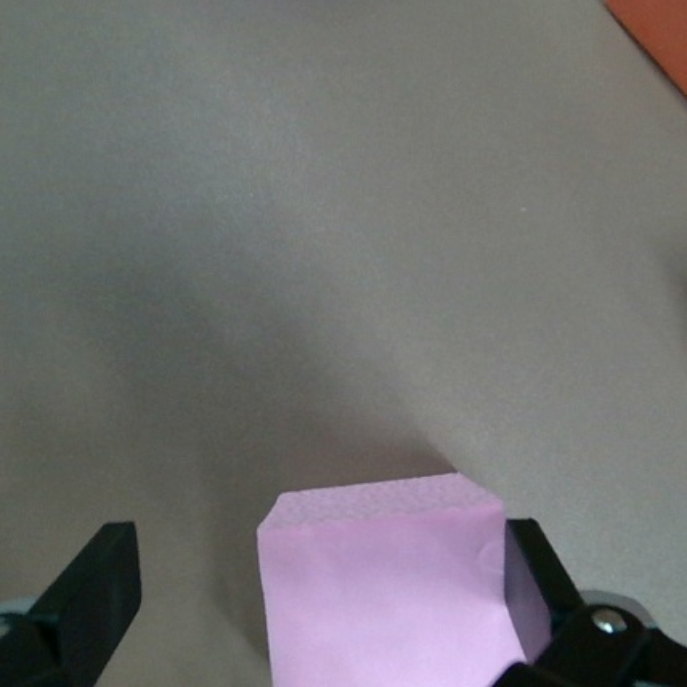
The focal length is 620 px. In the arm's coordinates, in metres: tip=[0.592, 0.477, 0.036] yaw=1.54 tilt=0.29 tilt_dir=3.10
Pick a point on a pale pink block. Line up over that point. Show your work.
Pale pink block: at (382, 573)
Going straight down, the gripper lands at: (322, 530)
Gap right in the image ≈ 0.015 m
Gap up in the image ≈ -0.007 m
Image right, in the arm's axes = (cos(yaw), sin(yaw)) = (cos(1.54), sin(1.54)) = (0.031, 1.000)
Image up, in the arm's axes = (-sin(yaw), cos(yaw)) = (-1.000, 0.031)
Move = gap right × image right + gap up × image up = 0.015 × (0.031, 1.000) + (-0.007) × (-1.000, 0.031) = (0.007, 0.015) m
Target = tip + move = (0.592, 0.477) + (0.007, 0.015) = (0.599, 0.492) m
Length of the move = √(0.007² + 0.015²) = 0.017 m
Lined up before moving (within 0.02 m)? 0.017 < 0.02, so yes
